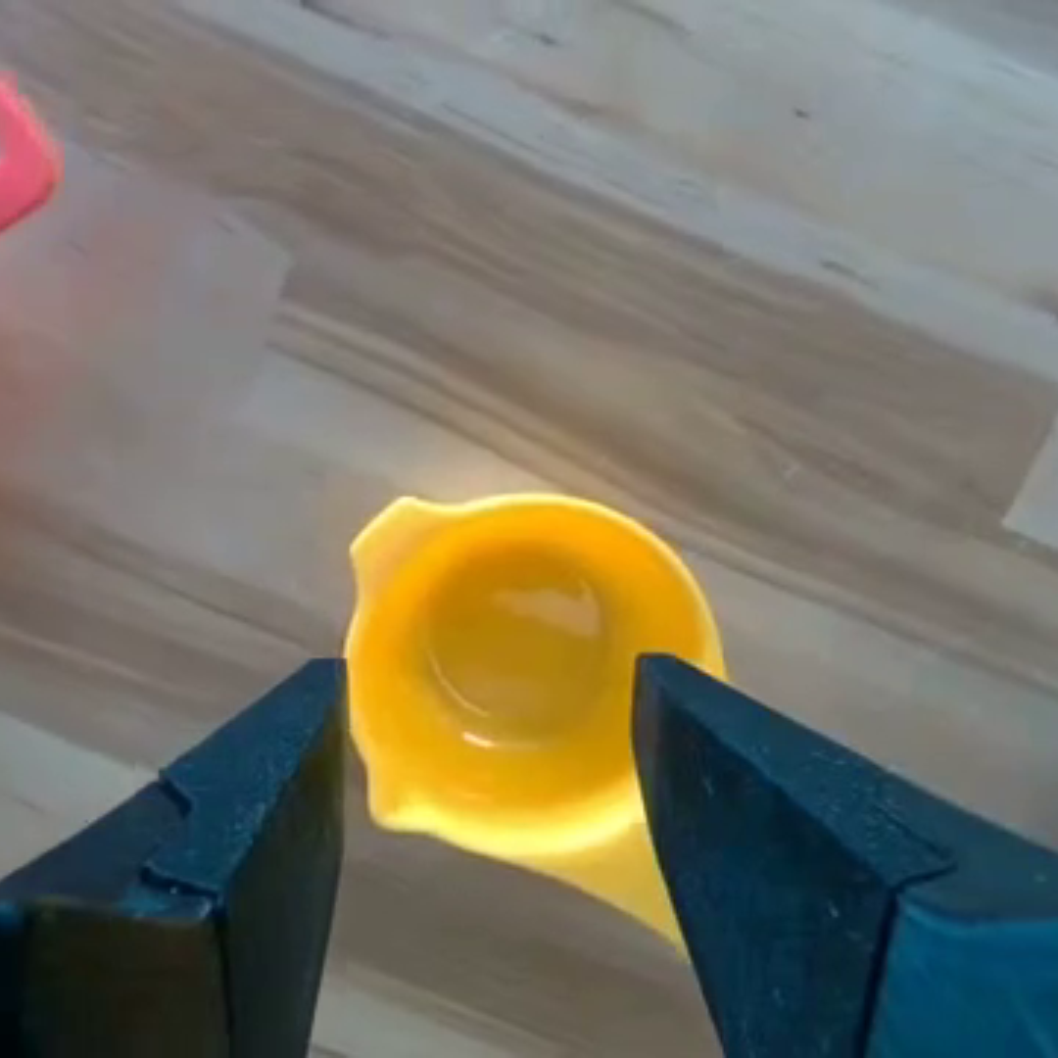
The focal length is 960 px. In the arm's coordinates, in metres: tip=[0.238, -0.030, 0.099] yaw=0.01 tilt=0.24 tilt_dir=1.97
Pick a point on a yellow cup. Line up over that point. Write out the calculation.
Yellow cup: at (521, 589)
Spot straight below the gripper: (502, 550)
Offset right in the picture ≈ 0.004 m
Offset up in the picture ≈ -0.009 m
Picture right, in the arm's axes = (cos(yaw), sin(yaw)) = (cos(0.01), sin(0.01)) = (1.000, 0.010)
Picture up, in the arm's axes = (-sin(yaw), cos(yaw)) = (-0.010, 1.000)
Move = offset right · picture right + offset up · picture up = 0.004 · (1.000, 0.010) + (-0.009) · (-0.010, 1.000) = (0.004, -0.009) m
Target = tip + move = (0.238, -0.030) + (0.004, -0.009) = (0.242, -0.039) m
Distance to move = √(0.004² + (-0.009)²) = 0.010 m
Lined up already (within 0.02 m)? 0.010 < 0.02, so yes
